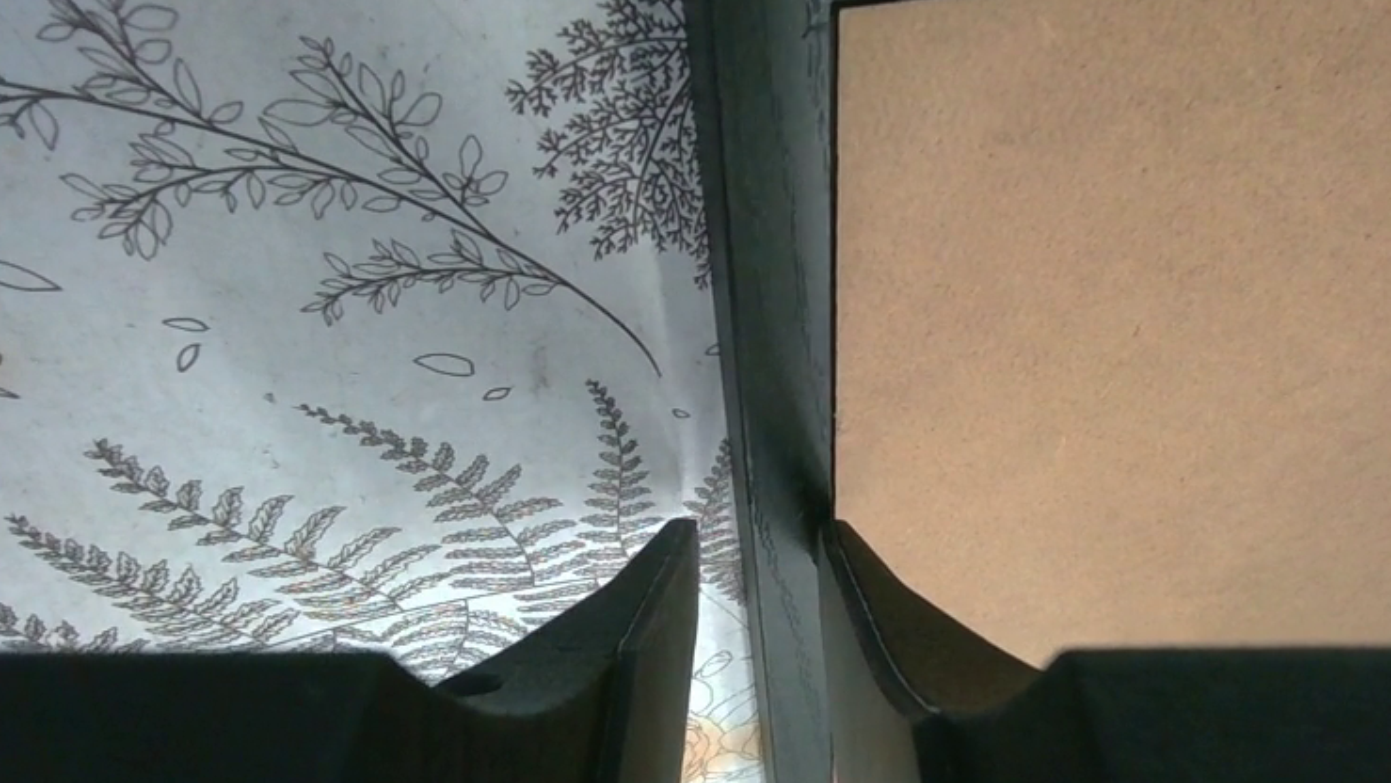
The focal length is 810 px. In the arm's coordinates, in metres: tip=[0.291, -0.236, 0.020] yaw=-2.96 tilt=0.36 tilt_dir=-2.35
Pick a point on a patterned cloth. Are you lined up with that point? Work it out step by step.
Patterned cloth: pixel (351, 415)
Spot straight below the gripper: (753, 505)
Error right in the image ≈ -0.063 m
Error up in the image ≈ 0.031 m
Image right, in the arm's axes = (cos(yaw), sin(yaw)) = (cos(-2.96), sin(-2.96)) = (-0.984, -0.181)
Image up, in the arm's axes = (-sin(yaw), cos(yaw)) = (0.181, -0.984)
Move = error right × image right + error up × image up = -0.063 × (-0.984, -0.181) + 0.031 × (0.181, -0.984) = (0.068, -0.019) m
Target = tip + move = (0.291, -0.236) + (0.068, -0.019) = (0.359, -0.255) m
Length of the move = √(0.068² + (-0.019)²) = 0.071 m
Lined up (within 0.02 m)? 0.071 ≥ 0.02, so no
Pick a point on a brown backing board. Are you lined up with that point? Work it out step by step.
Brown backing board: pixel (1205, 172)
Spot straight below the gripper: (753, 505)
Error right in the image ≈ 0.078 m
Error up in the image ≈ 0.057 m
Image right, in the arm's axes = (cos(yaw), sin(yaw)) = (cos(-2.96), sin(-2.96)) = (-0.984, -0.181)
Image up, in the arm's axes = (-sin(yaw), cos(yaw)) = (0.181, -0.984)
Move = error right × image right + error up × image up = 0.078 × (-0.984, -0.181) + 0.057 × (0.181, -0.984) = (-0.066, -0.070) m
Target = tip + move = (0.291, -0.236) + (-0.066, -0.070) = (0.225, -0.306) m
Length of the move = √((-0.066)² + (-0.070)²) = 0.096 m
Lined up (within 0.02 m)? 0.096 ≥ 0.02, so no
